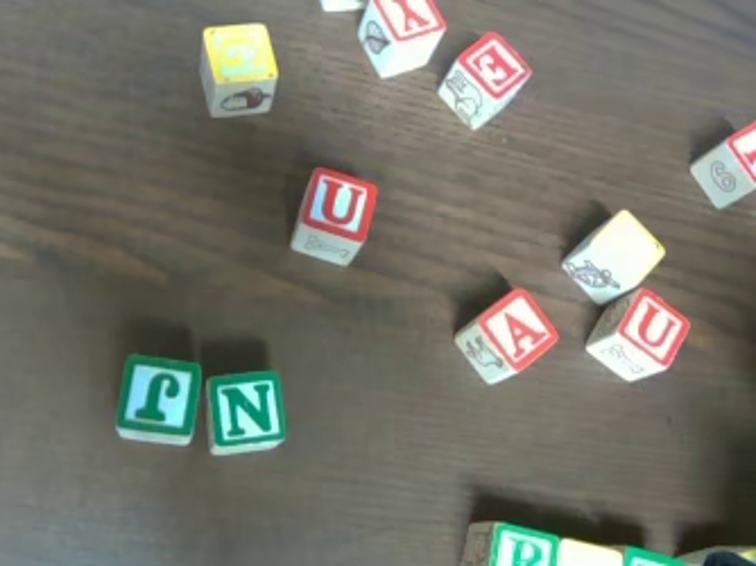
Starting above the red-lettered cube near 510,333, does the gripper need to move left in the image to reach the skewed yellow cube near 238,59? Yes.
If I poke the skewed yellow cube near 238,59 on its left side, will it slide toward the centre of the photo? Yes.
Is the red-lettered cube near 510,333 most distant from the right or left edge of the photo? Left.
